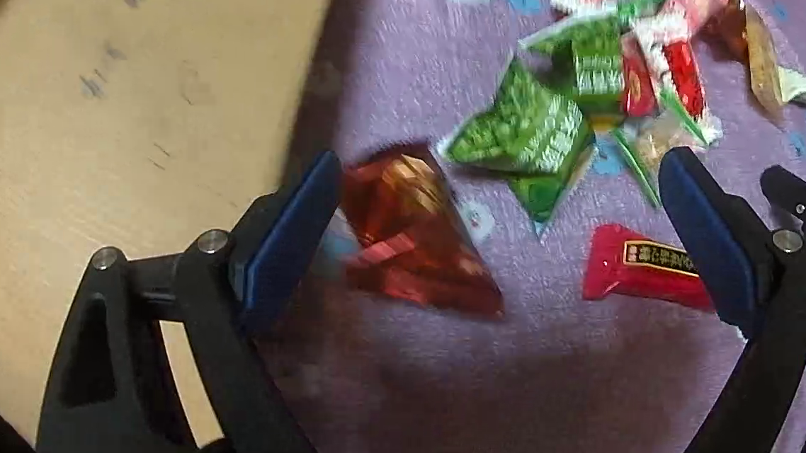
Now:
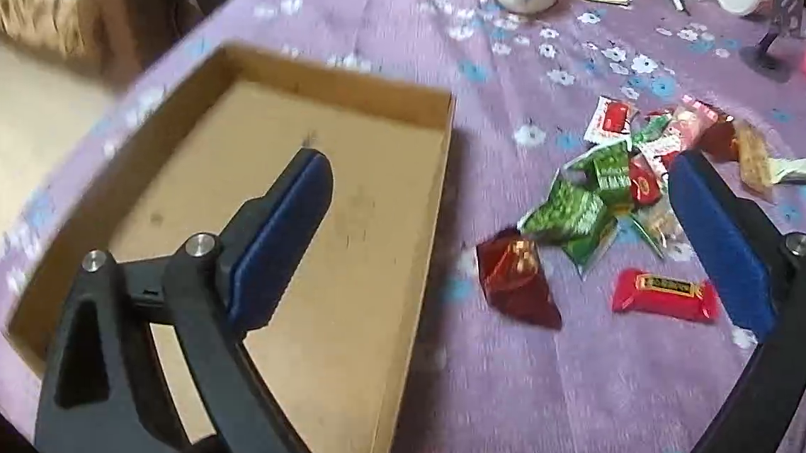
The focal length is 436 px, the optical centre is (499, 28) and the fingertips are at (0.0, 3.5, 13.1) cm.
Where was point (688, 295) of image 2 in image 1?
[686, 273]
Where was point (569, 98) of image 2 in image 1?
out of view
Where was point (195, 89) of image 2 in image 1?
out of view
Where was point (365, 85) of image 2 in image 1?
out of view
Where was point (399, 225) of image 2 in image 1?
[242, 130]
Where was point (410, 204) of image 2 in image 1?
[264, 94]
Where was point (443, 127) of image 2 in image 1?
out of view
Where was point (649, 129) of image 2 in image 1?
out of view
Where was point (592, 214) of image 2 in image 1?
[566, 137]
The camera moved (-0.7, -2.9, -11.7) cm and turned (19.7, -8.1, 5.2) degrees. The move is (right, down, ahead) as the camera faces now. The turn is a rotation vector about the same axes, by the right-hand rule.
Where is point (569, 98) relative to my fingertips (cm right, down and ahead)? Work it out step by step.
Match in image 1: out of view, so can't triangulate
Estimated depth ≈ 38.6 cm
Right of the camera = (x − centre x) × depth ÷ focal length = (569 − 499) × 38.6 ÷ 436 = 6.2 cm
Down from the camera = (y − centre y) × depth ÷ focal length = (98 − 28) × 38.6 ÷ 436 = 6.2 cm
From the fingertips = (right, down, depth) − fingertips = (6.2, 6.2, 38.6) − (0.0, 3.5, 13.1) = (6.2, 2.7, 25.5) cm
Between the fingers? no
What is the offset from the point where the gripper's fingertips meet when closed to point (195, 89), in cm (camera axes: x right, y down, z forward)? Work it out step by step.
Match in image 1: out of view, so can't triangulate
Estimated depth ≈ 26.4 cm
Right of the camera ≈ -22.5 cm
Down from the camera ≈ 4.5 cm
From the fingertips = (right, down, depth) − fingertips = (-22.5, 4.5, 26.4) − (0.0, 3.5, 13.1) = (-22.5, 1.0, 13.3) cm
Between the fingers? no
